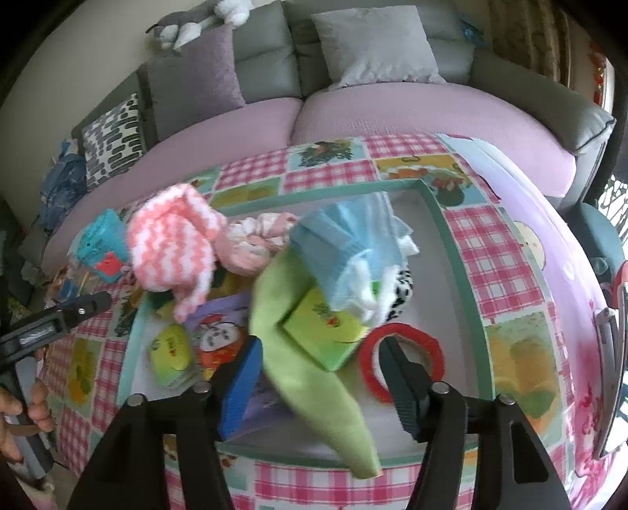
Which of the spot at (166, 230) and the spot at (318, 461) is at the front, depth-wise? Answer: spot at (318, 461)
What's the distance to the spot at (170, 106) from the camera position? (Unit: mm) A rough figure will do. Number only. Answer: 615
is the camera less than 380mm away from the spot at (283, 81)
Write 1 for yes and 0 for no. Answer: 0
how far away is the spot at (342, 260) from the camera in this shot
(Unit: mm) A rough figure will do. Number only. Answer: 112
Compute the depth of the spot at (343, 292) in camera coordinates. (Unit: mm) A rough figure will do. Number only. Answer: 110
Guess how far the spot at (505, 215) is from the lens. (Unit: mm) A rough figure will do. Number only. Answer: 195
